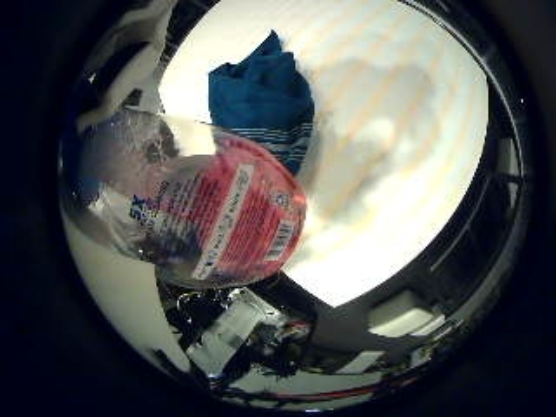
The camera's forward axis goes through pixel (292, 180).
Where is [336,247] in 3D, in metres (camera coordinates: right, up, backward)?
(0.082, -0.158, -0.243)

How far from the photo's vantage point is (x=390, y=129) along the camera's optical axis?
0.201 metres

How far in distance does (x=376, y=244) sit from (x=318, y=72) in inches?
14.80

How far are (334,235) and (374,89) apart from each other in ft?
0.989

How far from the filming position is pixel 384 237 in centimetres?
21.1

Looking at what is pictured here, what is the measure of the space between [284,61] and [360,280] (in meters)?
0.501

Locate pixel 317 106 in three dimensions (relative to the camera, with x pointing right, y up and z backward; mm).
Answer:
(39, 129, -239)

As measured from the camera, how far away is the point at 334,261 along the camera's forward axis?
9.64 inches

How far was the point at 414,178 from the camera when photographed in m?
0.190

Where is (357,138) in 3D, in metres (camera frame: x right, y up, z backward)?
(0.109, 0.062, -0.221)

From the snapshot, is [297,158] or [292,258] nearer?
[297,158]

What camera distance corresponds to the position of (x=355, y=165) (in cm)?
22.6

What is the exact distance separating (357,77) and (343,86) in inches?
1.46

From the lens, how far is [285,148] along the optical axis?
240mm

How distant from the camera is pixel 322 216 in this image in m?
0.249

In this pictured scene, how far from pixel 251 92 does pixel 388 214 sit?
13.68 inches

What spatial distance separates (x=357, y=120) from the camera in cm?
21.9

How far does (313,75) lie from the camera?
23.6cm

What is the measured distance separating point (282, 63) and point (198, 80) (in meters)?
0.420

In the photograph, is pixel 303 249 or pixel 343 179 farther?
pixel 303 249

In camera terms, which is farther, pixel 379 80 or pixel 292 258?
pixel 292 258
